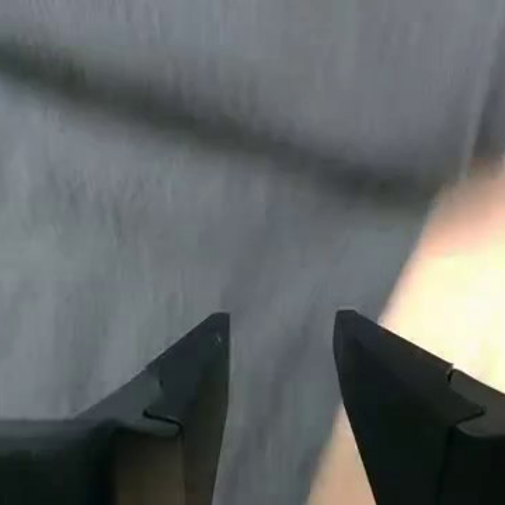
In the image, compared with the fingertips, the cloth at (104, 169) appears higher.
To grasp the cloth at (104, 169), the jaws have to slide left.
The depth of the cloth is 16.5 cm.
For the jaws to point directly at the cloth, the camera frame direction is up.
